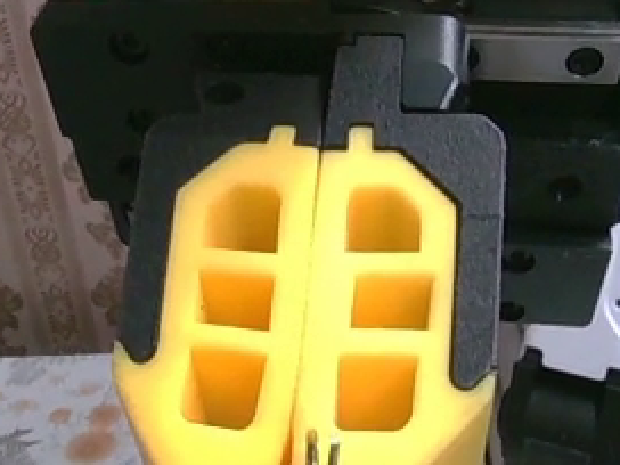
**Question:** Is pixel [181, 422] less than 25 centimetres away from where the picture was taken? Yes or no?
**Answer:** Yes.

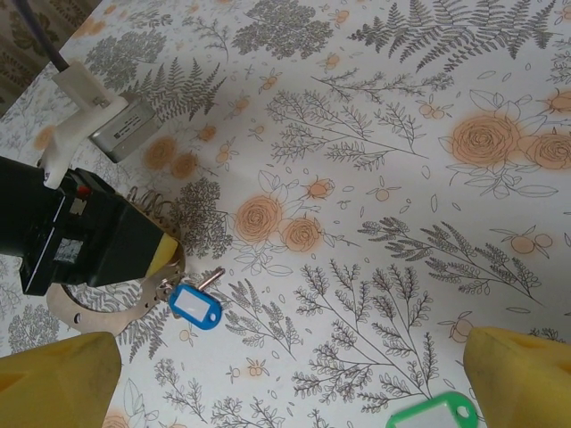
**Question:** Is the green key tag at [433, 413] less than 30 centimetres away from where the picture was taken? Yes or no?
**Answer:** Yes.

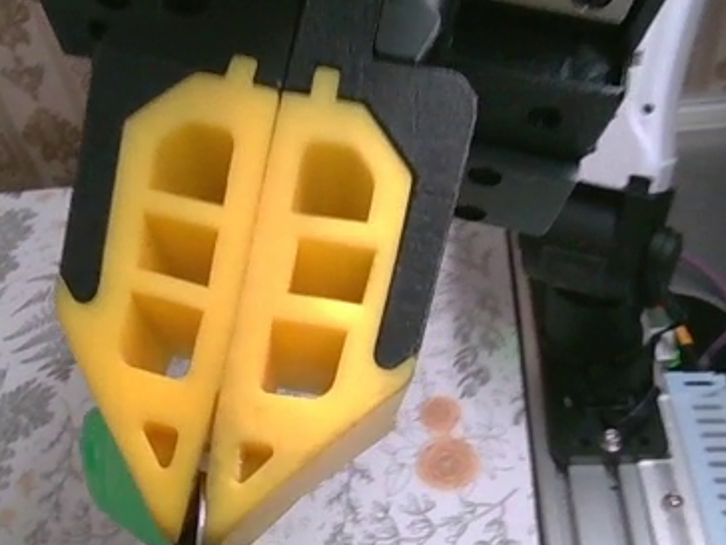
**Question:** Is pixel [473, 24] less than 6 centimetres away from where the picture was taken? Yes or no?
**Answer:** No.

